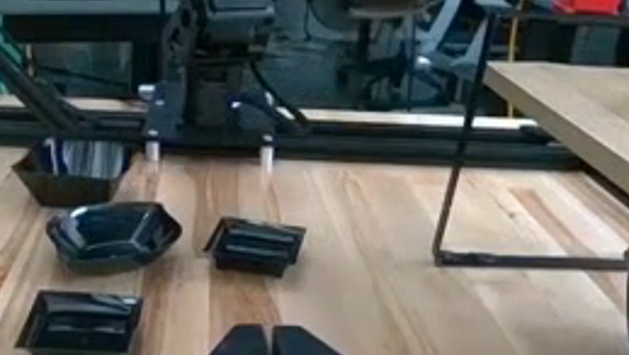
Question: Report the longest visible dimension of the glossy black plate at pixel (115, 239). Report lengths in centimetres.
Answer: 8.5

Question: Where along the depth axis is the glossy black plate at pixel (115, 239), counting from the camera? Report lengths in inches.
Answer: 20.1

